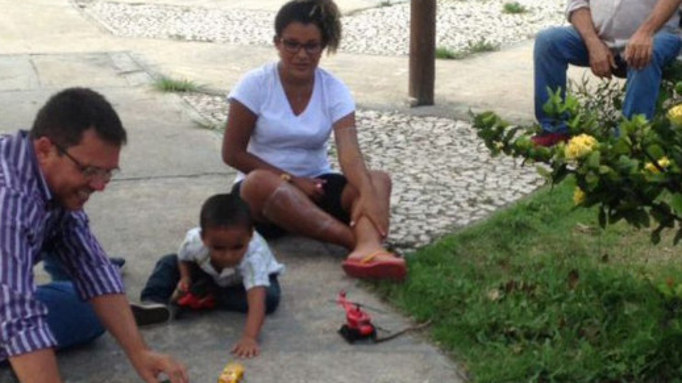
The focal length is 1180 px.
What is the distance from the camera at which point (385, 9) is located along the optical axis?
11.2 metres

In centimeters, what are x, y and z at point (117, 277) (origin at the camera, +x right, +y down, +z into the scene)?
(-67, 26, 357)

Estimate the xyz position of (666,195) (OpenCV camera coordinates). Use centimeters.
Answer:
(97, 1, 349)

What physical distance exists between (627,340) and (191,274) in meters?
1.48

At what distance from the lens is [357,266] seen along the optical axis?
4345mm

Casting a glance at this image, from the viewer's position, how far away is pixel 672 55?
5778mm

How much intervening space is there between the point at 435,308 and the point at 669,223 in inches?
45.7

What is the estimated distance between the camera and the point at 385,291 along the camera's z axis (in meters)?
4.28

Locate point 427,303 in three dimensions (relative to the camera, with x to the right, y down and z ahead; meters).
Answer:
(0.30, 0.39, 4.11)

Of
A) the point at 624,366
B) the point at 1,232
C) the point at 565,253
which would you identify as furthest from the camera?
the point at 565,253

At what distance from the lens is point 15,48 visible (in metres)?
9.11

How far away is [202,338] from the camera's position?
392cm

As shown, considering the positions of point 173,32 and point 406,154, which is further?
point 173,32

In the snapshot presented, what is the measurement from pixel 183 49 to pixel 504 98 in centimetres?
292

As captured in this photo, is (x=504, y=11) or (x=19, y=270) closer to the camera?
(x=19, y=270)

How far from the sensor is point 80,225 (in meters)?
3.44

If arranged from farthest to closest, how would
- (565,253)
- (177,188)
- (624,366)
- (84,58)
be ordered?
(84,58), (177,188), (565,253), (624,366)

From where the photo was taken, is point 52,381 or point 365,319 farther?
point 365,319

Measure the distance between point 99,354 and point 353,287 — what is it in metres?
0.99

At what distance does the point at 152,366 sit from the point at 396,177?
2406 mm

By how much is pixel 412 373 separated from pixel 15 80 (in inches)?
196

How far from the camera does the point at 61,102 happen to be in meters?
3.13

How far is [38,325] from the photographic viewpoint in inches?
120
